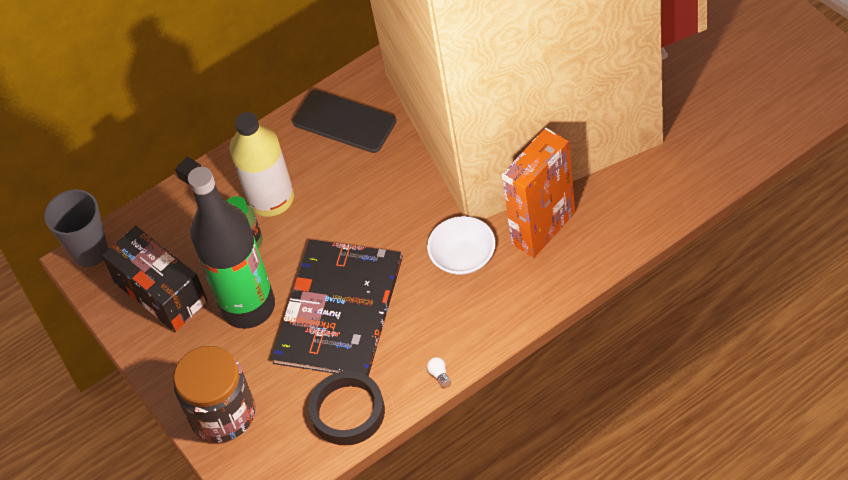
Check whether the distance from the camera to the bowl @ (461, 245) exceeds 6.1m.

no

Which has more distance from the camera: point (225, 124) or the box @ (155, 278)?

Point (225, 124).

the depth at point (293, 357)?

It's about 2.49m away.

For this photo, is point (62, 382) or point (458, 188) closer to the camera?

I'd say point (458, 188).

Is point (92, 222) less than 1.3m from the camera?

no

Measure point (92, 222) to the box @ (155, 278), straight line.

Around 0.12m, point to point.

